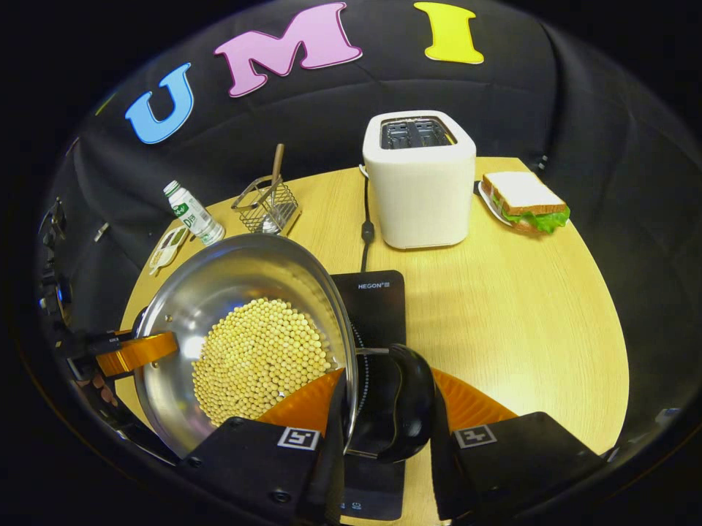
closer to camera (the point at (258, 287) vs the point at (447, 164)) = the point at (447, 164)
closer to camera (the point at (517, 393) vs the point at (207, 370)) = the point at (517, 393)
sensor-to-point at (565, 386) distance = 5 inches
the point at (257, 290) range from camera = 9 inches
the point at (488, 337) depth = 8 inches
